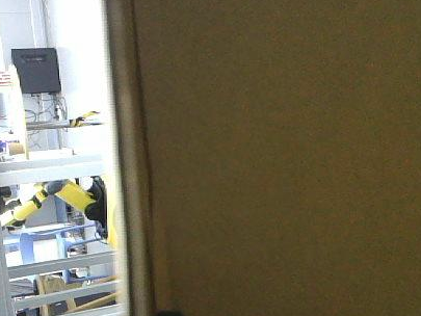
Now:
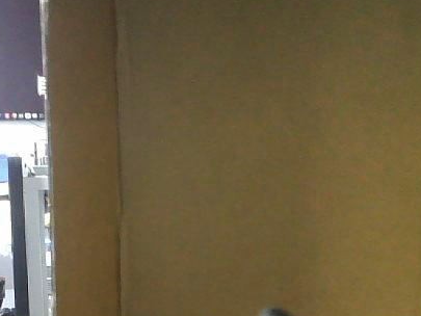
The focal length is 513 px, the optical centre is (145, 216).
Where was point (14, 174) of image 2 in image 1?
out of view
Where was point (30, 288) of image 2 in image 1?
out of view
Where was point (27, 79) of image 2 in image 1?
out of view
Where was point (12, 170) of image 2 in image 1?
out of view
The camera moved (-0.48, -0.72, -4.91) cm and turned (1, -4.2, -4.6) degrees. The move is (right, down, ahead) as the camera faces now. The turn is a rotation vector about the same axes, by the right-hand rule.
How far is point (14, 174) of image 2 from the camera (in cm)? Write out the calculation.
Match in image 1: out of view, so can't triangulate
Depth by eye ≈ 166.6 cm
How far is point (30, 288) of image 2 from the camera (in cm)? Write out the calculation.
Match in image 1: out of view, so can't triangulate
Depth by eye ≈ 173.3 cm
